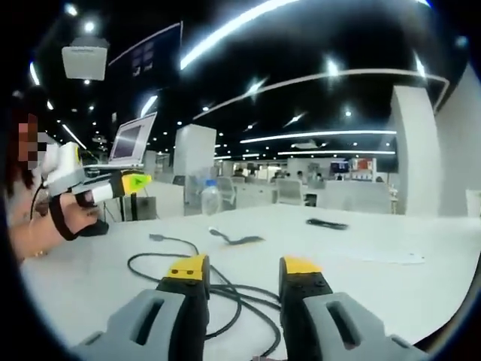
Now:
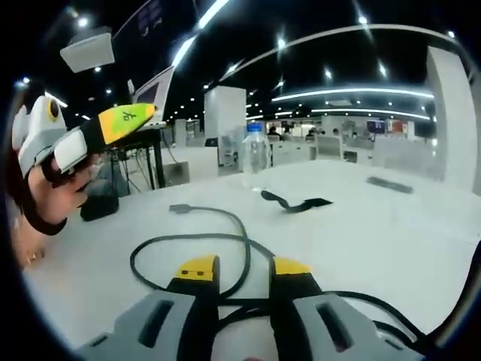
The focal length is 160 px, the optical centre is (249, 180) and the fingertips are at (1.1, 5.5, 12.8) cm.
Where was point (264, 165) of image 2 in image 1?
[217, 211]
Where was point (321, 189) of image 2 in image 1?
[261, 229]
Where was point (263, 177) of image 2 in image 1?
[216, 218]
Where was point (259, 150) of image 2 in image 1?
[214, 199]
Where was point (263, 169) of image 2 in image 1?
[216, 214]
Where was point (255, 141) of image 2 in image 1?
[211, 192]
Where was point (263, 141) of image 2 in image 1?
[217, 193]
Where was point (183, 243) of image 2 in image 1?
[162, 258]
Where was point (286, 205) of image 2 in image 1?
[228, 240]
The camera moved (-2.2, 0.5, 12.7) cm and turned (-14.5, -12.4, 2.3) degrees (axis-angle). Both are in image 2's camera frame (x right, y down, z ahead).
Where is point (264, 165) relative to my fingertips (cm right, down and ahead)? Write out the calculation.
Match in image 1: (217, 211)
Lens distortion: too large to triangulate
Depth ≈ 33.0 cm
Right of the camera = (x − centre x) × depth / focal length = (264 − 249) × 33.0 / 160 = 3.1 cm
Down from the camera = (y − centre y) × depth / focal length = (165 − 180) × 33.0 / 160 = -3.1 cm
Offset = (right, down, depth) − fingertips = (3.1, -3.1, 33.0) − (1.1, 5.5, 12.8) = (2.0, -8.6, 20.2) cm
Between the fingers? no
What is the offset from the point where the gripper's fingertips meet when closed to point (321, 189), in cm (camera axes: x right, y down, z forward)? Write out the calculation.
Match in image 1: (261, 229)
Lens distortion: too large to triangulate
Depth ≈ 33.3 cm
Right of the camera ≈ 16.2 cm
Down from the camera ≈ 1.9 cm
Offset = (right, down, depth) − fingertips = (16.2, 1.9, 33.3) − (1.1, 5.5, 12.8) = (15.1, -3.6, 20.5) cm
Between the fingers? no
